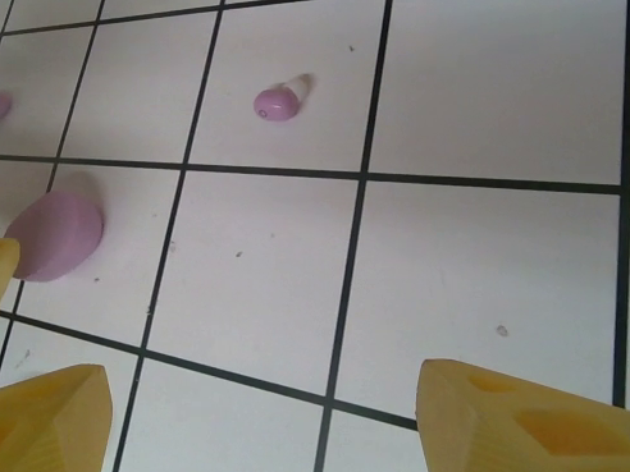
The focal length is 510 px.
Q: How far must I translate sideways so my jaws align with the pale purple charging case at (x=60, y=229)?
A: Left 10.7 centimeters.
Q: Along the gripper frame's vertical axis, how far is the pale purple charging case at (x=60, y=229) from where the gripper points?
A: Down 6.3 centimeters.
